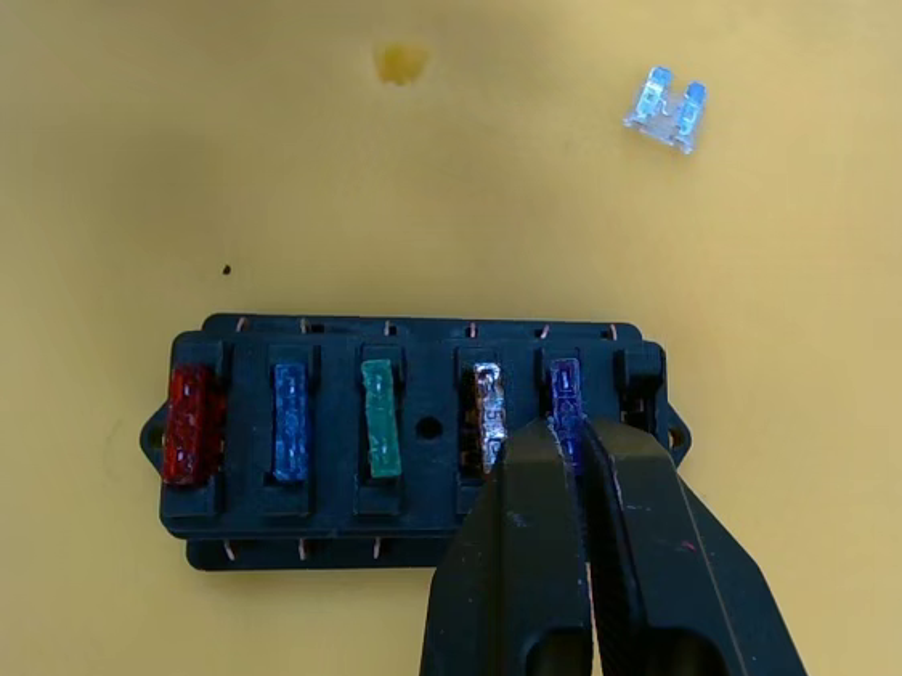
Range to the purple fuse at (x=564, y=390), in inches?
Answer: 5 in
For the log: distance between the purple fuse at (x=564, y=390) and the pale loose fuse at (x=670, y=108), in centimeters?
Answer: 9 cm
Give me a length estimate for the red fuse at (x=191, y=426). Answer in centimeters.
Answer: 2 cm
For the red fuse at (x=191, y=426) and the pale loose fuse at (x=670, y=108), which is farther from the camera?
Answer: the pale loose fuse
